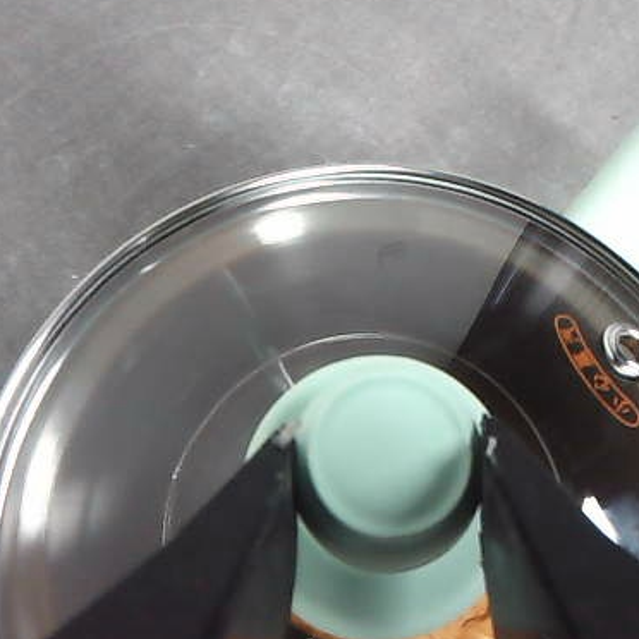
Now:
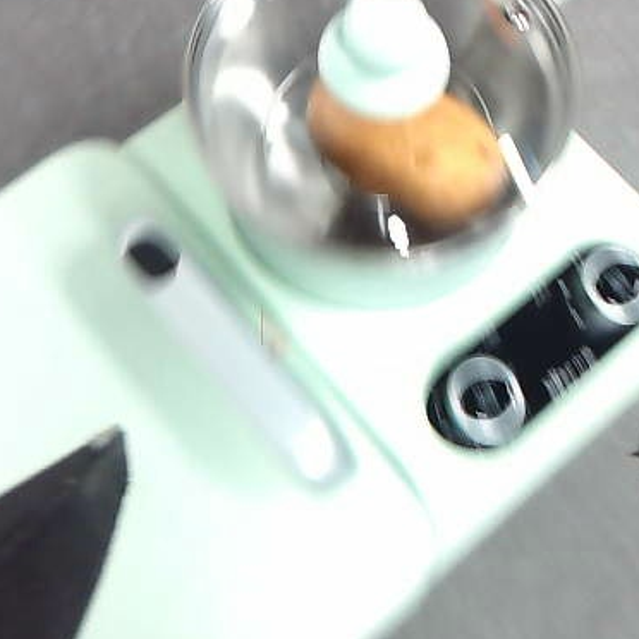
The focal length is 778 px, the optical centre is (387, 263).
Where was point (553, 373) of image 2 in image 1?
out of view
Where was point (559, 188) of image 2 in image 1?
out of view
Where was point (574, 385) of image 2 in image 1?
out of view
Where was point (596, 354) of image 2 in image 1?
out of view
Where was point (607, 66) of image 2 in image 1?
out of view
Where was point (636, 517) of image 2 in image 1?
out of view
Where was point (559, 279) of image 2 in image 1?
out of view
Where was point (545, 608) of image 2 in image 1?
out of view
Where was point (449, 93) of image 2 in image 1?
hidden
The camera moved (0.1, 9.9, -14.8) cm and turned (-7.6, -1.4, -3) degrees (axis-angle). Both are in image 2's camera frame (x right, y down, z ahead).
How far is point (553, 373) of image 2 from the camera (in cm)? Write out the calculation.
Same point in image 1: out of view, so can't triangulate
Depth by eye ≈ 37.0 cm
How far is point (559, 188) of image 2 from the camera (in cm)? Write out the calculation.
Same point in image 1: out of view, so can't triangulate
Depth by eye ≈ 39.9 cm
